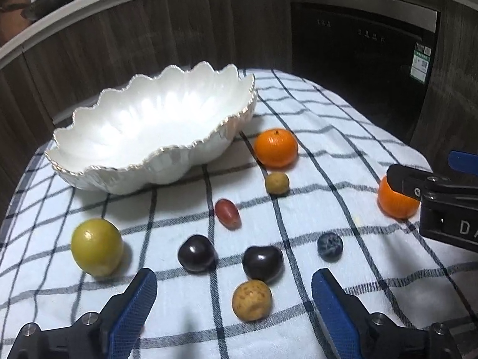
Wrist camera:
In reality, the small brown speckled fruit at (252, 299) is 2.6 centimetres wide.
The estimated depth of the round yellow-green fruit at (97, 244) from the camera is 15.6 centimetres.
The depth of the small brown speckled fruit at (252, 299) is 13.7 centimetres.
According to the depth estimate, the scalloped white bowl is 32.4 centimetres from the camera.
